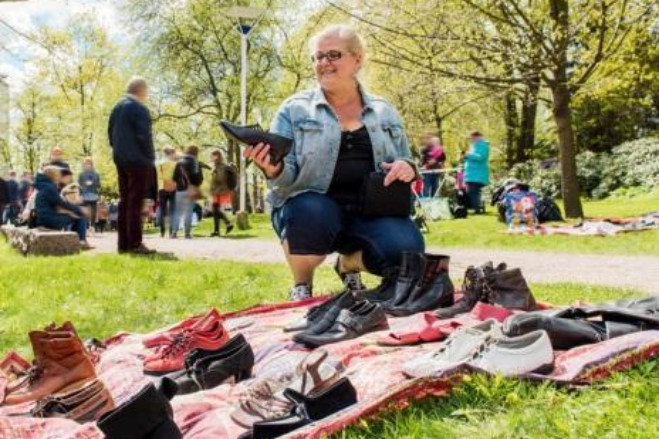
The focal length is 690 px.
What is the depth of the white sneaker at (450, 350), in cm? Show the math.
Edges: (408, 377), (496, 321)
Physical size across the view ≈ 37.4 cm
Size in the image = √((496 - 408)² + (377 - 321)²) = 104 px
Depth = focal length × physical size / size in the image = 690 × 37.4 / 104 = 248.1 cm
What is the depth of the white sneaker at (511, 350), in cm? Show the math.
Edges: (469, 365), (553, 349)
Physical size across the view ≈ 28.7 cm
Size in the image = √((553 - 469)² + (365 - 349)²) = 86 px
Depth = focal length × physical size / size in the image = 690 × 28.7 / 86 = 230.3 cm
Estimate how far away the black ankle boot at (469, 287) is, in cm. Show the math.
Edges: (490, 261), (447, 318)
Physical size across the view ≈ 36.8 cm
Size in the image = √((490 - 447)² + (318 - 261)²) = 71 px
Depth = focal length × physical size / size in the image = 690 × 36.8 / 71 = 357.6 cm
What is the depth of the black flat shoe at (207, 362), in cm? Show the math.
Edges: (161, 386), (252, 350)
Physical size across the view ≈ 40.3 cm
Size in the image = √((252 - 161)² + (386 - 350)²) = 98 px
Depth = focal length × physical size / size in the image = 690 × 40.3 / 98 = 283.7 cm
